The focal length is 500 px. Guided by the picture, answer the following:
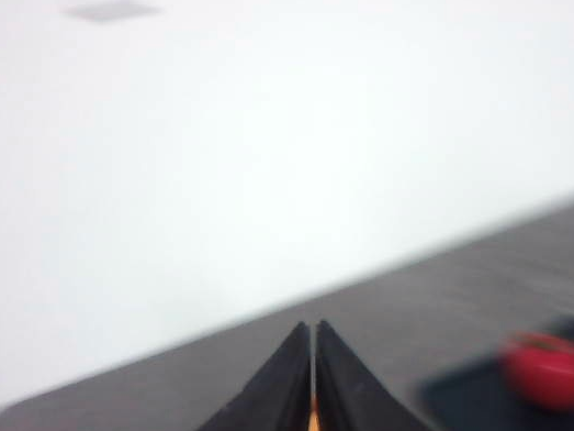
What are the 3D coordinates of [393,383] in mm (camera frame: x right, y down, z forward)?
(132, 207, 611)

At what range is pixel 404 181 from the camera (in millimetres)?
843

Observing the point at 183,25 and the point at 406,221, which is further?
the point at 406,221

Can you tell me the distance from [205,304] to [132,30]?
399mm

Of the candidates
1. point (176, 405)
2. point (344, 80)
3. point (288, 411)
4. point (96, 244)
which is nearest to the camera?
point (288, 411)

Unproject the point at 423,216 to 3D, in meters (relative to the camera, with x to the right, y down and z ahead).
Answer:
(0.243, 0.001, 0.877)

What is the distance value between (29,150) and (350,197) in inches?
18.16

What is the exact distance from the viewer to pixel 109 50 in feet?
2.10

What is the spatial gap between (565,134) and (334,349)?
1.00 metres

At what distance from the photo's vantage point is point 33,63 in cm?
62.0

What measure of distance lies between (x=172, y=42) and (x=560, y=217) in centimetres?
76.6

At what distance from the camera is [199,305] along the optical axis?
30.42 inches

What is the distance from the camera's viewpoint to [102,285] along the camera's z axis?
0.71m

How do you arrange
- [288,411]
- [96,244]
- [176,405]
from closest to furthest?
[288,411] < [176,405] < [96,244]

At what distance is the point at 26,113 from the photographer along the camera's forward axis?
631 millimetres

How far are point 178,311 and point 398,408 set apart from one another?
71.5 centimetres

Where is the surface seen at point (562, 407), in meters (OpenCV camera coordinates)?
(0.294, 0.205, 0.519)

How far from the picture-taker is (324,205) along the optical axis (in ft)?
2.62

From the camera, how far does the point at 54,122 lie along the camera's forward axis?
64.3 cm

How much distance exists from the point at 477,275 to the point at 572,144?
0.37m

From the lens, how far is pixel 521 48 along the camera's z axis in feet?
2.78

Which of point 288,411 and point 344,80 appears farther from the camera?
point 344,80

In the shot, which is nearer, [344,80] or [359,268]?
[344,80]
